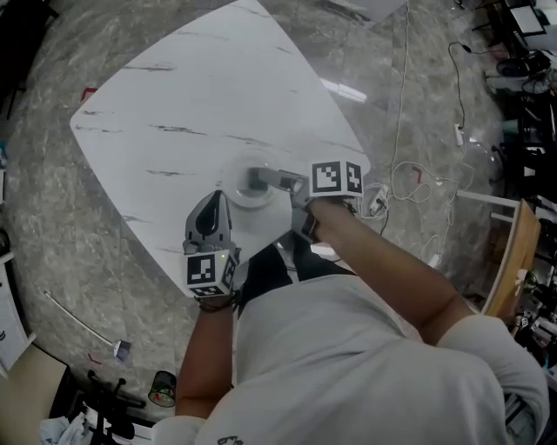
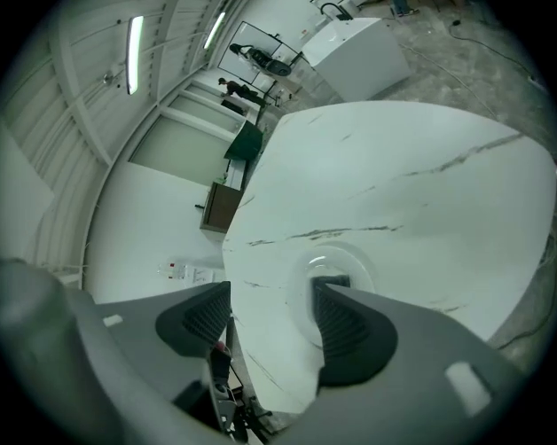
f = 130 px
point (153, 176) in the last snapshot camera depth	1952 millimetres.
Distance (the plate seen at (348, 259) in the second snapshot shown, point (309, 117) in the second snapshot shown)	389 millimetres.
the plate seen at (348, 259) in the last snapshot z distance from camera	177 millimetres.
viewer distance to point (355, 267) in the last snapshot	166 millimetres.
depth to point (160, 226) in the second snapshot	1938 millimetres.
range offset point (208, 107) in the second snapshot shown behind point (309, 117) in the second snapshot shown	2725 millimetres.
